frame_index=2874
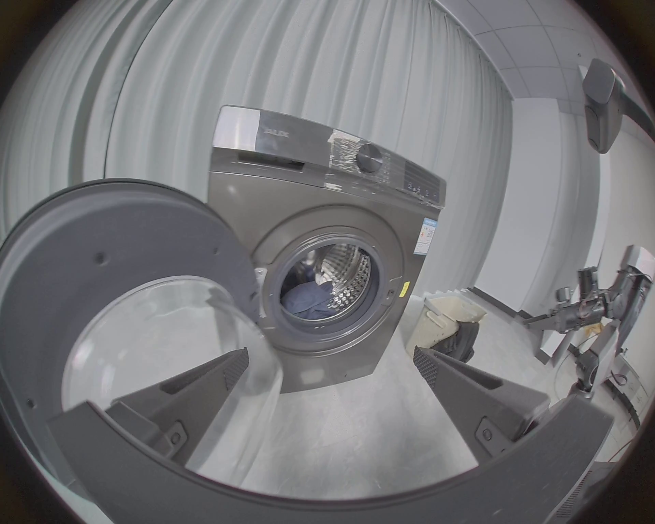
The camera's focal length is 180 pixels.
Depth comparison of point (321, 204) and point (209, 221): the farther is point (321, 204).
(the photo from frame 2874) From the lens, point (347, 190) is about 345 millimeters away.
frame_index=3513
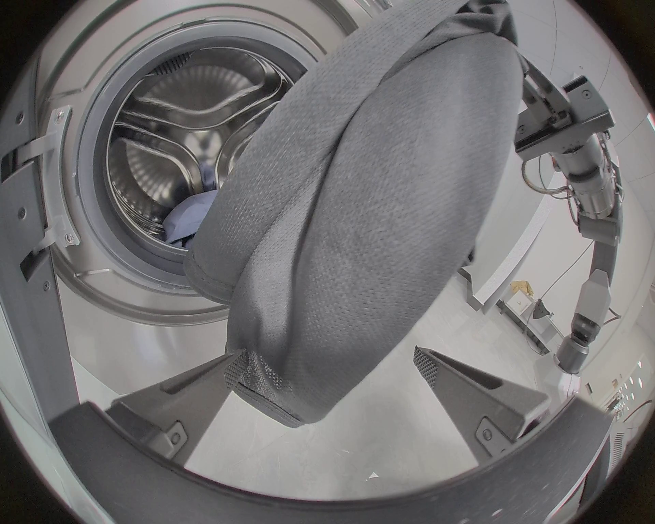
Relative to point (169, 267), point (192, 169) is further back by 131 millimeters.
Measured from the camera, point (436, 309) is 1075 millimeters away.
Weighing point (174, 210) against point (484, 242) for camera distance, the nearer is point (174, 210).
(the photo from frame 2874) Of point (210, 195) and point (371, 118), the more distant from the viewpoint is point (371, 118).
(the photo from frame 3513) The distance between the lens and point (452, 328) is 961 millimeters.
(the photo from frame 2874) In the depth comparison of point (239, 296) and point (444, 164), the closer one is point (239, 296).
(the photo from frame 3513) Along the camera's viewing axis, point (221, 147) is 325 millimeters out.
